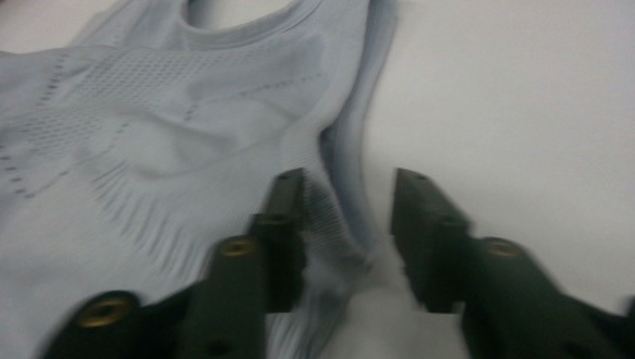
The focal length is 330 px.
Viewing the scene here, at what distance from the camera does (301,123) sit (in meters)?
0.16

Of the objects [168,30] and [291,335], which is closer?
[291,335]

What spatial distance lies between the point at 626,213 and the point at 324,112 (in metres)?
0.14

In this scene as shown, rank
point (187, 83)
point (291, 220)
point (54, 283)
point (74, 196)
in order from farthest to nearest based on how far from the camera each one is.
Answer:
point (187, 83) → point (74, 196) → point (54, 283) → point (291, 220)

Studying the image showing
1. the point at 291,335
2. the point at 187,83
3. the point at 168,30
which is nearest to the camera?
the point at 291,335

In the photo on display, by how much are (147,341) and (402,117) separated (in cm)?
15.5

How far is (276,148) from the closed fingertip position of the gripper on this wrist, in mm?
51

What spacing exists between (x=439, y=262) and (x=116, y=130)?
7.21 inches

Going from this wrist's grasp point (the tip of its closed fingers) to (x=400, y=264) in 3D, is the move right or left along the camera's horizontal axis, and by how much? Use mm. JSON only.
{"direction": "right", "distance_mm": 26}

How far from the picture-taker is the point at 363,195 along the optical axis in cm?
15.3

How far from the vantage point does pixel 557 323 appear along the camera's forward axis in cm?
4.8

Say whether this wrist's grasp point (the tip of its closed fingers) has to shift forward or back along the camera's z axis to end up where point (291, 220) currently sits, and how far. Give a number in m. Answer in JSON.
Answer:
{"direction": "back", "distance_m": 0.038}

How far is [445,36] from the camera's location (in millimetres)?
199

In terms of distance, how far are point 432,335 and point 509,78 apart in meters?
0.14

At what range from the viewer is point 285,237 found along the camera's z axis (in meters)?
0.07

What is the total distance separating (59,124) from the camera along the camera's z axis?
0.19 m

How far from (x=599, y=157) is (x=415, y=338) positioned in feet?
0.39

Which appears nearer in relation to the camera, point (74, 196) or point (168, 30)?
point (74, 196)

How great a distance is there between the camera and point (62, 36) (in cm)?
26.4

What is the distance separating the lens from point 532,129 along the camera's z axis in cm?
16.1

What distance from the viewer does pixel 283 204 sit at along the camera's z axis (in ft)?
0.27

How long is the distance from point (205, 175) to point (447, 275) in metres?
0.11

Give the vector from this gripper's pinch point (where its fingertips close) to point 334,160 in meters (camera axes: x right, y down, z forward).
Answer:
(0.000, -0.015, 0.046)

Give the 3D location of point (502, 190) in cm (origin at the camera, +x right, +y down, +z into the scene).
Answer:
(8.5, 0.5, 14.9)

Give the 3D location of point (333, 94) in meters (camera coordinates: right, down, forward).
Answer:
(0.008, -0.044, 0.171)

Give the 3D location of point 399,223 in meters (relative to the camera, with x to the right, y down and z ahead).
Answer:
(0.025, 0.013, 0.098)
